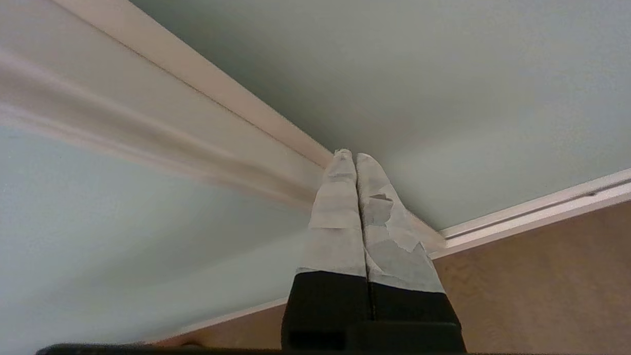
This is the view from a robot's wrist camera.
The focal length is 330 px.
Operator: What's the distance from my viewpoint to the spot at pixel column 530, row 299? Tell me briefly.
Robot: The distance between the lens and the spot at pixel column 530, row 299 is 74.5cm.
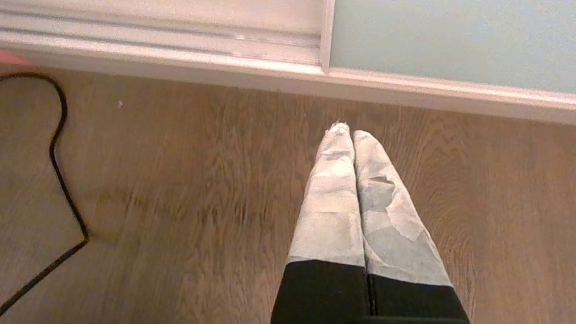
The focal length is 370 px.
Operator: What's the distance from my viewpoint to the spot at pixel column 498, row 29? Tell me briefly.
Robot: The distance between the lens and the spot at pixel column 498, row 29 is 54.2cm.
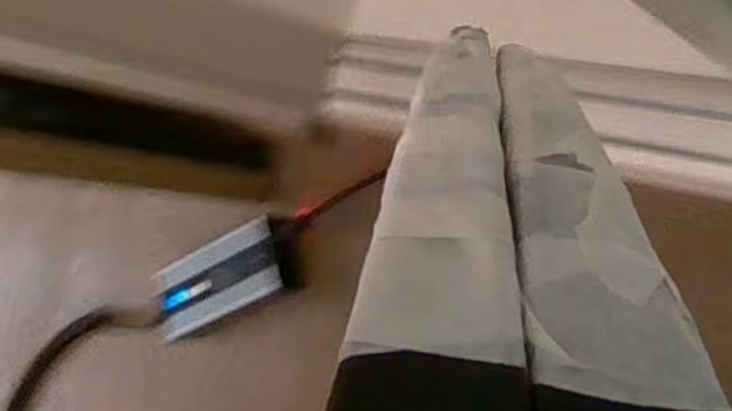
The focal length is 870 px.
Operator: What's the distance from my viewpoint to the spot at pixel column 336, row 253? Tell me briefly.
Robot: The distance between the lens and the spot at pixel column 336, row 253 is 113.8cm.
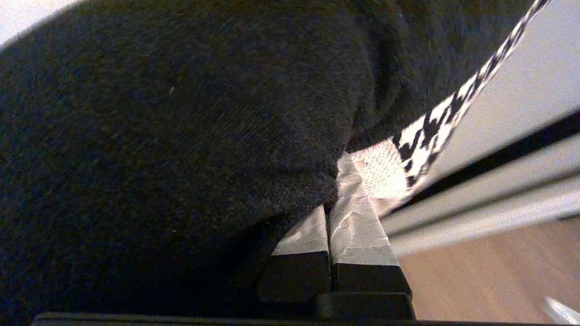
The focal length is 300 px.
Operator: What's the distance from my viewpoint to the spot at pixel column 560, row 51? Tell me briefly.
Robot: The distance between the lens and the spot at pixel column 560, row 51 is 36.9cm.
